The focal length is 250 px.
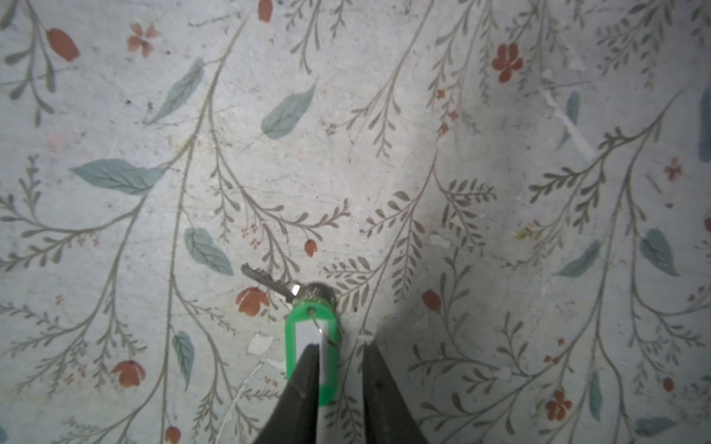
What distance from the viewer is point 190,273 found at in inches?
3.86

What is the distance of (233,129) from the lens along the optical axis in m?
0.093

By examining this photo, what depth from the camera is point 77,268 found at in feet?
0.297

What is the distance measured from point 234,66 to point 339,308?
100 mm

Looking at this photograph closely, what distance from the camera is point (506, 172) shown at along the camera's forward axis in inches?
4.55

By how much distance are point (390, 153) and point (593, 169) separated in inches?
3.88

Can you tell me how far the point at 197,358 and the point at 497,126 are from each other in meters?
0.159

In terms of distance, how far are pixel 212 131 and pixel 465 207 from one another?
10.9 centimetres

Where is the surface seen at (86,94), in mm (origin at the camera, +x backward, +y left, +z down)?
(-83, 97, -43)

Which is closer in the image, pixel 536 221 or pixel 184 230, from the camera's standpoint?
pixel 184 230

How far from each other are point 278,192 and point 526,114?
0.112 metres

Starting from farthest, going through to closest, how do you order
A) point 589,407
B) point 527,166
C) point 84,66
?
1. point 589,407
2. point 527,166
3. point 84,66

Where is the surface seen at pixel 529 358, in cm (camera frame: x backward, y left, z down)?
(-13.2, -8.7, 6.4)

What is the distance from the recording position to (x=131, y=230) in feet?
0.302

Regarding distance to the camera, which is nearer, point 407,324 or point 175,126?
point 175,126

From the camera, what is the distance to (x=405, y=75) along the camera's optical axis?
102mm

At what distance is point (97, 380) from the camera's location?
0.098 m

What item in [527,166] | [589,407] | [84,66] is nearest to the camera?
[84,66]

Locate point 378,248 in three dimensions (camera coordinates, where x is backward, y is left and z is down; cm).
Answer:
(-11.0, -1.0, 1.1)

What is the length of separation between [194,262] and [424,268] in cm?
9.7

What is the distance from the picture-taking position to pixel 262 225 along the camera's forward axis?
10.0 cm

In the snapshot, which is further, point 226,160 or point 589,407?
point 589,407

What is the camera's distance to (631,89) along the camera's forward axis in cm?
12.0
